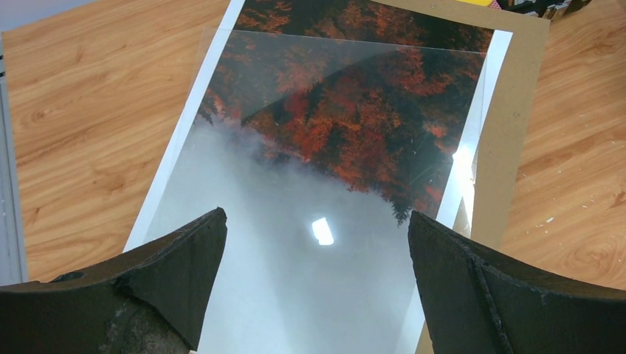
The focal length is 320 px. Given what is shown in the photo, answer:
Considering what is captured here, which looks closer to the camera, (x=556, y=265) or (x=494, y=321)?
(x=494, y=321)

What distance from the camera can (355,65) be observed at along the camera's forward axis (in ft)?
1.081

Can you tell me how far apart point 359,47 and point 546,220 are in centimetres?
25.8

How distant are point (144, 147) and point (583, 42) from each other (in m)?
0.531

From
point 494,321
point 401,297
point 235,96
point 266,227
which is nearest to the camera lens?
point 494,321

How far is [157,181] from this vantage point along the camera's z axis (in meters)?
0.332

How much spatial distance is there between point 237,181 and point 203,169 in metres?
0.039

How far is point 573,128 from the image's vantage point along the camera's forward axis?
1.125ft

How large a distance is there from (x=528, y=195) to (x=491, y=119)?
0.090 metres

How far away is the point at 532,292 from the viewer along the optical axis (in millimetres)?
64

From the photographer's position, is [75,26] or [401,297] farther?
[75,26]

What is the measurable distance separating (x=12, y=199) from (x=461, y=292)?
18.56 inches

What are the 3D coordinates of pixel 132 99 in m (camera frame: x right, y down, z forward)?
(-0.229, -0.099, 0.389)

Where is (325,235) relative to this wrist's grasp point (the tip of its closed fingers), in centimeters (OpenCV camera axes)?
(0.7, 3.6, 15.6)

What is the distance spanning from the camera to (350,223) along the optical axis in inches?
12.02

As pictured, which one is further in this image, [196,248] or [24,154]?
[24,154]

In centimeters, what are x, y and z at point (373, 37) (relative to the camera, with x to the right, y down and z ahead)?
(5.7, -14.9, 33.2)

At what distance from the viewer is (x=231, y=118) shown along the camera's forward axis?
13.15 inches

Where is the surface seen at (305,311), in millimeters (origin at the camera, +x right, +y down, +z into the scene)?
(-13, 122, 296)

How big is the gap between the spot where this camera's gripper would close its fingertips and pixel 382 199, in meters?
0.169

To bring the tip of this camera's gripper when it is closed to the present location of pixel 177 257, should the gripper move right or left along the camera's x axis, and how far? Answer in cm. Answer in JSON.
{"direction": "left", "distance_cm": 4.2}

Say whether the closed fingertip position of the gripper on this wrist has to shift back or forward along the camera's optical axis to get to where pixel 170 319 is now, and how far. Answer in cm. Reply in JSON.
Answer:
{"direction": "back", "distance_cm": 5.6}

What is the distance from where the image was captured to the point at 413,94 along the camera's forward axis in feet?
1.049

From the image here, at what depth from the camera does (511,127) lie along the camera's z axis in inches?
12.04

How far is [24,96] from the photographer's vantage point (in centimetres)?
39.9

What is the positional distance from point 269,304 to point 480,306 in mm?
249

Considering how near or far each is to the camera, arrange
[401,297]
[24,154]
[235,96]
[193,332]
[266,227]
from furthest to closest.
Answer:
1. [24,154]
2. [235,96]
3. [266,227]
4. [401,297]
5. [193,332]
